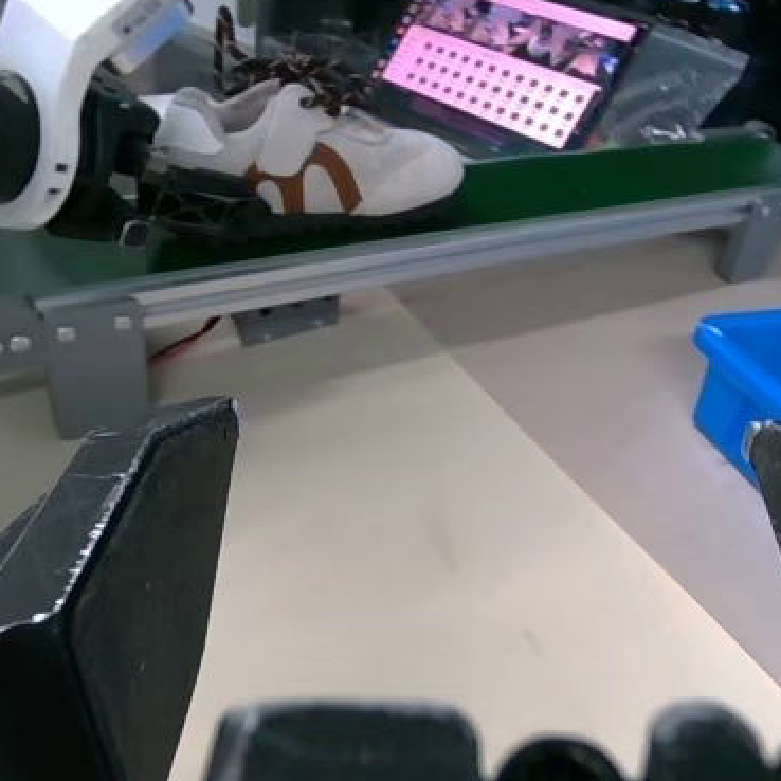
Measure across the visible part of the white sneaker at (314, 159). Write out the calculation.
Actual span ≈ 15.3 cm
Edge pixels: (159, 97), (434, 207)
Apparent span = sqrt((434 - 159)^2 + (207 - 97)^2) = 296 px
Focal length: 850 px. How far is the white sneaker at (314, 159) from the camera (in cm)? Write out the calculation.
Distance = focal length * actual span / apparent span = 850 * 15.3 / 296 = 43.9 cm
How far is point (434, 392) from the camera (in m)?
0.455
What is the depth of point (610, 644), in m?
0.329
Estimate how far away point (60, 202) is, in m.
0.324
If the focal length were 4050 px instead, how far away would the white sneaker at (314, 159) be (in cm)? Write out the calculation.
Distance = focal length * actual span / apparent span = 4050 * 15.3 / 296 = 209.3 cm
